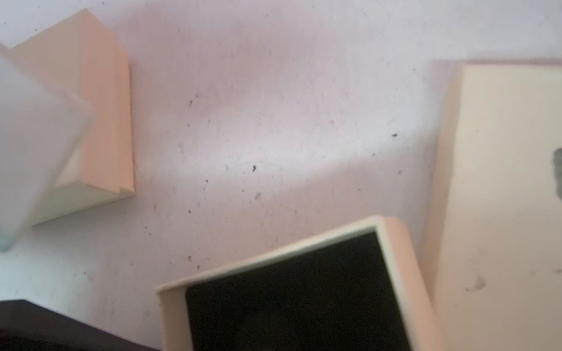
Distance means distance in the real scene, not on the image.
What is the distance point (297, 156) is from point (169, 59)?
100 millimetres

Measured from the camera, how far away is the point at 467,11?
142mm

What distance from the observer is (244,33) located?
0.560 ft

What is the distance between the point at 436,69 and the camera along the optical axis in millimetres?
138

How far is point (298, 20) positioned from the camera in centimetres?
16.4

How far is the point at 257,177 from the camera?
0.480 ft

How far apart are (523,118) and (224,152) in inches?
4.94

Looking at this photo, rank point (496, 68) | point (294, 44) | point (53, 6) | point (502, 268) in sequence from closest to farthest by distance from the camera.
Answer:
point (502, 268) < point (496, 68) < point (294, 44) < point (53, 6)

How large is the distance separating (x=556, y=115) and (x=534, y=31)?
0.04 m

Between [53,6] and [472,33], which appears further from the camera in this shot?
[53,6]

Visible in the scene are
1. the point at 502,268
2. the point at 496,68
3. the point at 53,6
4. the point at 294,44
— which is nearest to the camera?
the point at 502,268

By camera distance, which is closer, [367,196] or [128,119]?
[367,196]

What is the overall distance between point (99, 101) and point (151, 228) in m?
0.07

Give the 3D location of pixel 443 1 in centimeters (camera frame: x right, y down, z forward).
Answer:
(7.2, -7.2, 14.6)

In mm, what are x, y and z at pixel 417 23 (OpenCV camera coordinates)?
(61, -63, 146)

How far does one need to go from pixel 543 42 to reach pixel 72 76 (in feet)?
0.68

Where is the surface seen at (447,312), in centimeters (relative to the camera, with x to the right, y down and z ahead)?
(6.0, 4.7, 11.1)

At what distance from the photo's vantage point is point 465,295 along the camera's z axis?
11.1 centimetres

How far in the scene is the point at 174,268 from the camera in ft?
0.48

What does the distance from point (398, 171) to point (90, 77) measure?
154mm

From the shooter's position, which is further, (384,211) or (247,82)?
(247,82)

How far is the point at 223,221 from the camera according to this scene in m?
0.14

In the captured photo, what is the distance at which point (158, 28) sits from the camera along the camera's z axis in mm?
189
